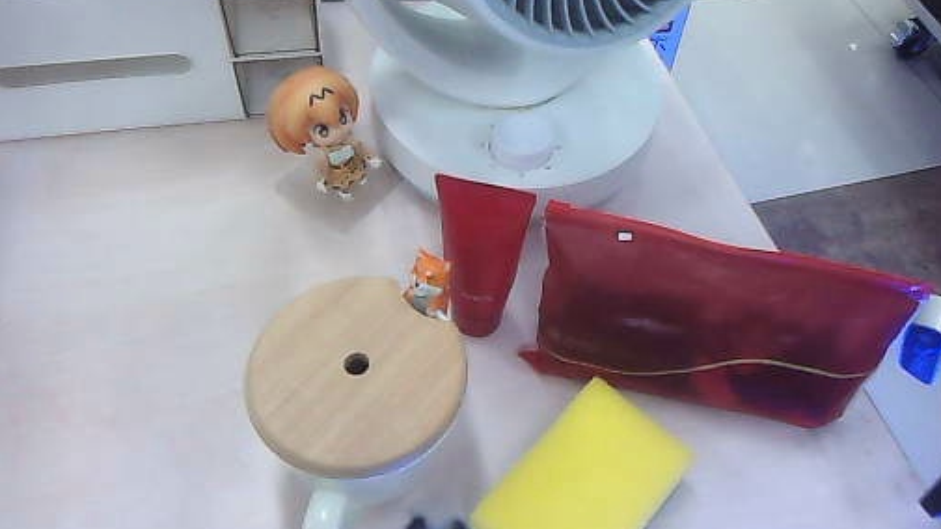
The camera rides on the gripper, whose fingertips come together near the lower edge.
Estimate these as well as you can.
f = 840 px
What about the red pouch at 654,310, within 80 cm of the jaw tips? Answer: Yes.
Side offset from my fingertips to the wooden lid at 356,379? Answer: 7.0 cm left.
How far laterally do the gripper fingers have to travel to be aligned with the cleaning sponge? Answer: 3.1 cm right.
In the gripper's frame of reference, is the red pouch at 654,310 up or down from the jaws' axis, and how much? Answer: 20.7 cm down.
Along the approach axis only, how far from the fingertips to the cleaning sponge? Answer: About 22.6 cm.
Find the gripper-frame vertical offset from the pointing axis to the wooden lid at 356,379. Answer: 19.4 cm down.
